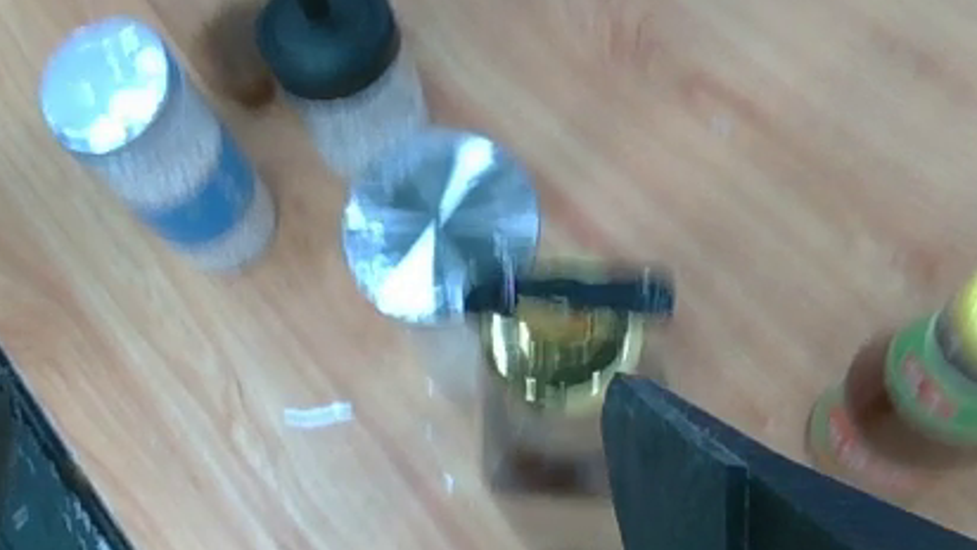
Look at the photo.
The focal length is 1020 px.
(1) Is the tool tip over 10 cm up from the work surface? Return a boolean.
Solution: True
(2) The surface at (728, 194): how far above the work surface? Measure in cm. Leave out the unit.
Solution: 0.0
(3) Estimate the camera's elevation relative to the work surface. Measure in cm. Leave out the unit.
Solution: 47.4
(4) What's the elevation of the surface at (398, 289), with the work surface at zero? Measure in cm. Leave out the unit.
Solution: 15.3
